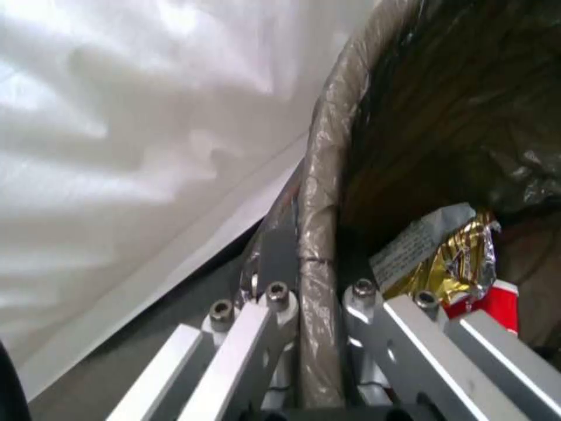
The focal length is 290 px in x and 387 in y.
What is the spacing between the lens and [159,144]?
22.6 centimetres

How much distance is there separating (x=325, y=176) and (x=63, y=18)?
181mm

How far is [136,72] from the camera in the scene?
0.199 meters

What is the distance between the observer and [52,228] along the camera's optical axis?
0.214 m

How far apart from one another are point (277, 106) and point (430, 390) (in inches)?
8.50

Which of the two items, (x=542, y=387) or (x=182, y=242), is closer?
(x=542, y=387)

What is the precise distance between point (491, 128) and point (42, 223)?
0.328 meters

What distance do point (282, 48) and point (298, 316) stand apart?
18.8 cm

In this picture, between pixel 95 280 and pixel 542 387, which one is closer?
pixel 542 387

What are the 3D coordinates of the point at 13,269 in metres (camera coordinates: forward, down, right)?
(0.210, 0.032, -0.197)

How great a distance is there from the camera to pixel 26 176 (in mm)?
194

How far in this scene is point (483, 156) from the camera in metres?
0.215

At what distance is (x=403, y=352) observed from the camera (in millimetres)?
78

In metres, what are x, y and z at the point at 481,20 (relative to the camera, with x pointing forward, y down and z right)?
(0.137, -0.070, 0.099)

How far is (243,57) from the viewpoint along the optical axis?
225 millimetres

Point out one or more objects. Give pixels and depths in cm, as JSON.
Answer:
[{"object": "crinkled gold foil wrapper", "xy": [462, 264], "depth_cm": 23.4}]

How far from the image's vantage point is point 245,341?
0.265 ft

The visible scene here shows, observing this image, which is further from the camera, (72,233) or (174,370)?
(72,233)
